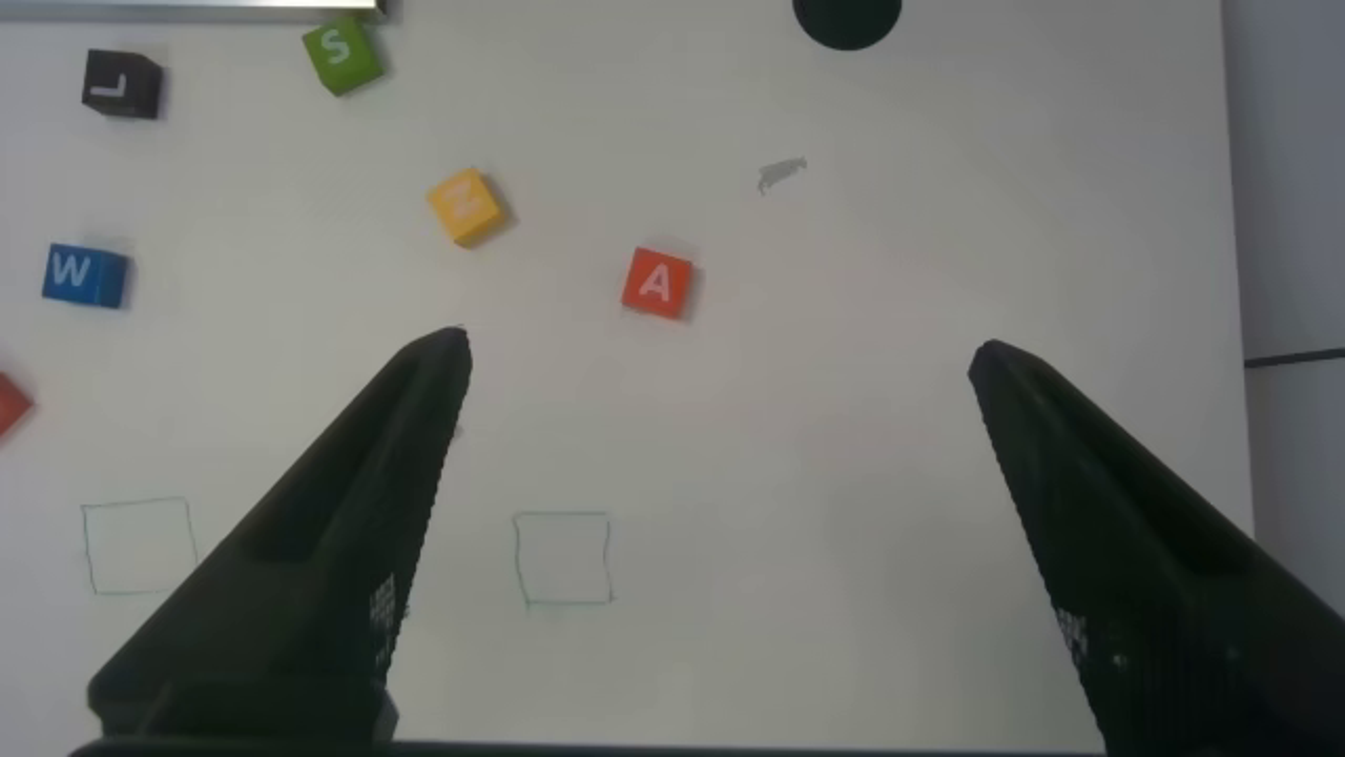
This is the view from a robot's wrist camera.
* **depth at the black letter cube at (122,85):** 35.6 centimeters
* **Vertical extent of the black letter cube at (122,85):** 1.7 centimeters
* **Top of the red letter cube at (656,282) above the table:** 1.6 centimeters
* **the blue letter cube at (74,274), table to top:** 1.6 centimeters
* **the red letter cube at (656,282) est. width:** 3.0 centimeters
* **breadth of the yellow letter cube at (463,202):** 2.8 centimeters
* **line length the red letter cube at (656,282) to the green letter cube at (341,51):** 20.5 centimeters
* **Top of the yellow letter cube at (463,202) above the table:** 1.6 centimeters
